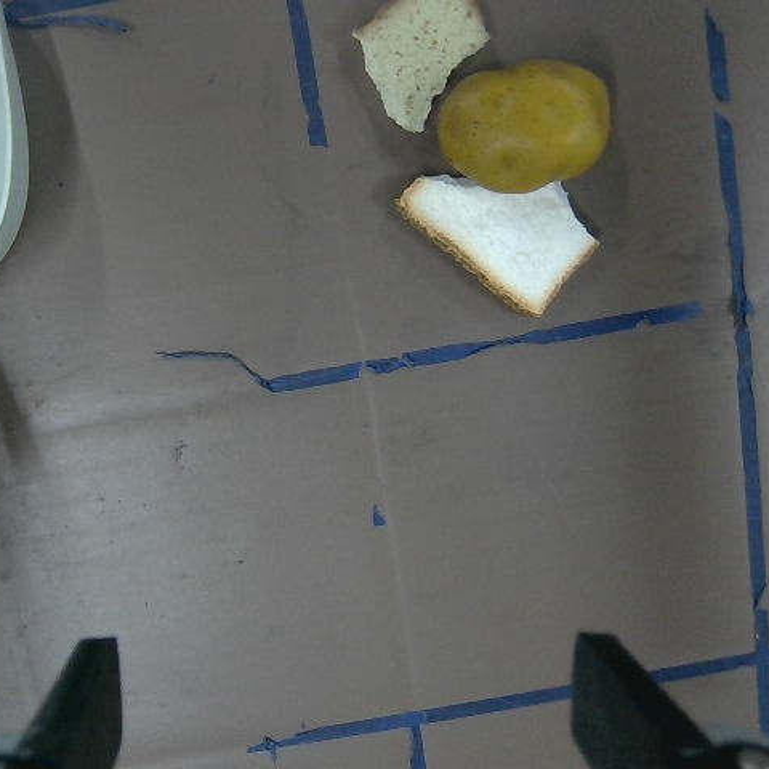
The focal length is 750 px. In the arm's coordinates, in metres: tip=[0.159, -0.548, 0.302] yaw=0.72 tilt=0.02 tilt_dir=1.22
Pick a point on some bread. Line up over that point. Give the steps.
Bread: pixel (500, 241)
Spot straight below the gripper: (302, 426)
Gap right in the image: about 0.116 m
Gap up in the image: about 0.110 m
Image right, in the arm's axes = (cos(yaw), sin(yaw)) = (cos(0.72), sin(0.72)) = (0.752, 0.659)
Image up, in the arm's axes = (-sin(yaw), cos(yaw)) = (-0.659, 0.752)
Move = gap right * image right + gap up * image up = 0.116 * (0.752, 0.659) + 0.110 * (-0.659, 0.752) = (0.015, 0.159) m
New position = tip + move = (0.159, -0.548) + (0.015, 0.159) = (0.174, -0.389) m
Length of the move = sqrt(0.015^2 + 0.159^2) = 0.160 m
Lined up before the move (within 0.02 m)? 0.160 >= 0.02, so no
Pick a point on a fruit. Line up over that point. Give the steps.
Fruit: pixel (526, 120)
Spot straight below the gripper: (302, 426)
Gap right in the image: about 0.117 m
Gap up in the image: about 0.166 m
Image right, in the arm's axes = (cos(yaw), sin(yaw)) = (cos(0.72), sin(0.72)) = (0.752, 0.659)
Image up, in the arm's axes = (-sin(yaw), cos(yaw)) = (-0.659, 0.752)
Move = gap right * image right + gap up * image up = 0.117 * (0.752, 0.659) + 0.166 * (-0.659, 0.752) = (-0.021, 0.202) m
New position = tip + move = (0.159, -0.548) + (-0.021, 0.202) = (0.138, -0.346) m
Length of the move = sqrt((-0.021)^2 + 0.202^2) = 0.203 m
Lined up before the move (within 0.02 m)? 0.203 >= 0.02, so no
